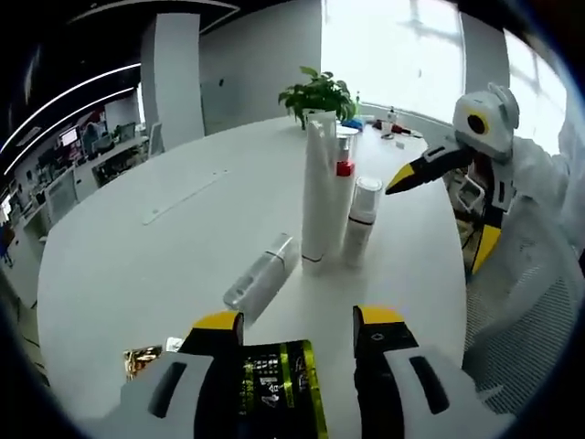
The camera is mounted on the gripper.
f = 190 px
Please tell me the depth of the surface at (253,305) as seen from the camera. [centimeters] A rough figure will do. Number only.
19

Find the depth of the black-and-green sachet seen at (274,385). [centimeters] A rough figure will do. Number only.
13

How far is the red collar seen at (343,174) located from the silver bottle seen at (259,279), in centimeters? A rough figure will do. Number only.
15

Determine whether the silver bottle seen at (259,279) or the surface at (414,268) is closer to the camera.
silver bottle seen at (259,279)

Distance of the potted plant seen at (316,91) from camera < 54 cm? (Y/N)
N

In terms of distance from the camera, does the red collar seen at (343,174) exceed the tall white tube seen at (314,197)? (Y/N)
Y

